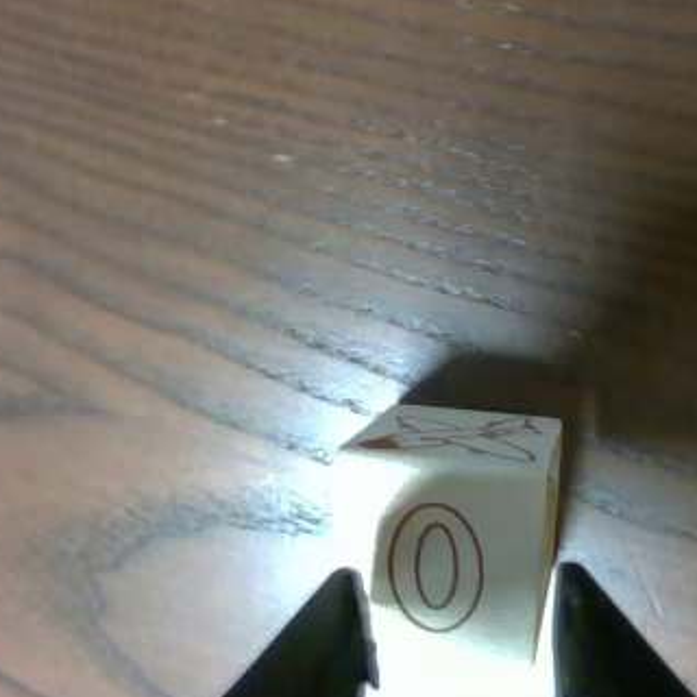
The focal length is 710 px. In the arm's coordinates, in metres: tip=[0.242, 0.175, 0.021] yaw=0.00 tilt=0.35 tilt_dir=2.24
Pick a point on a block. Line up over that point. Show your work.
Block: pixel (447, 471)
Where the gripper would land: (451, 619)
Error right in the picture: about -0.001 m
Error up in the picture: about 0.021 m
Picture right, in the arm's axes = (cos(yaw), sin(yaw)) = (cos(0.00), sin(0.00)) = (1.000, 0.000)
Picture up, in the arm's axes = (-sin(yaw), cos(yaw)) = (0.000, 1.000)
Move = error right * picture right + error up * picture up = -0.001 * (1.000, 0.000) + 0.021 * (0.000, 1.000) = (-0.001, 0.021) m
Target = tip + move = (0.242, 0.175) + (-0.001, 0.021) = (0.241, 0.196) m
Length of the move = sqrt((-0.001)^2 + 0.021^2) = 0.021 m
Already lined up (within 0.02 m)? 0.021 >= 0.02, so no
